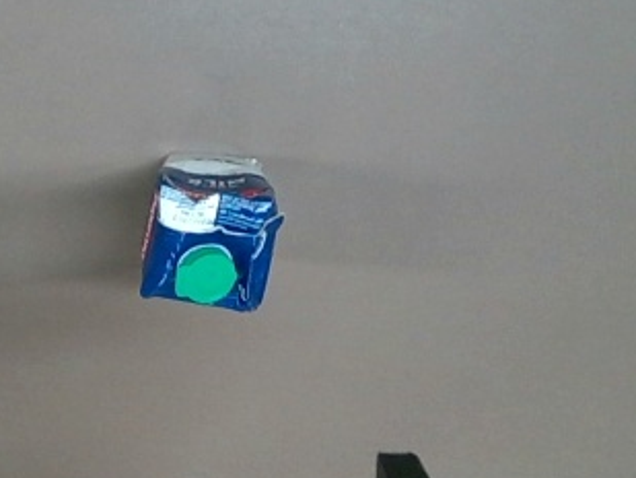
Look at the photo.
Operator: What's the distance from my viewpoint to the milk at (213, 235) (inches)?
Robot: Close to 16.9 in.
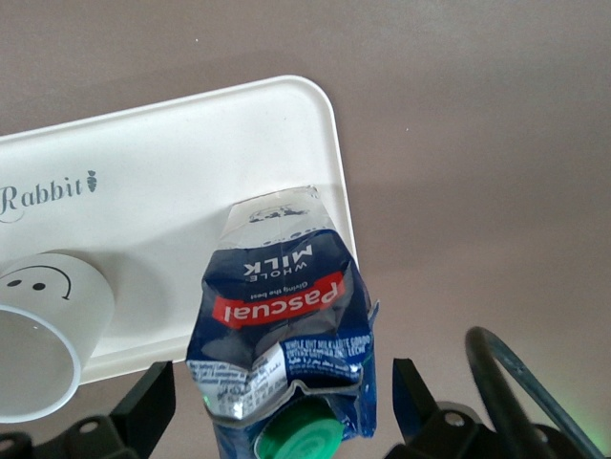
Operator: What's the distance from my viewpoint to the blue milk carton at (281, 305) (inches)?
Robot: Close to 5.9 in.
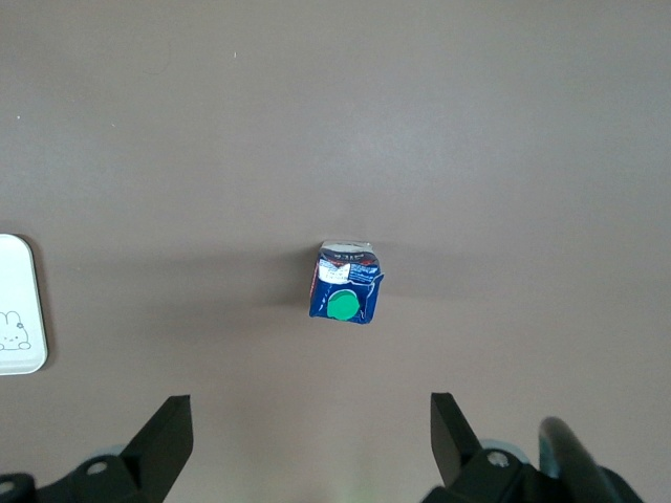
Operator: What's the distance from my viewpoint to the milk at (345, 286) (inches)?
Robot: Close to 16.7 in.
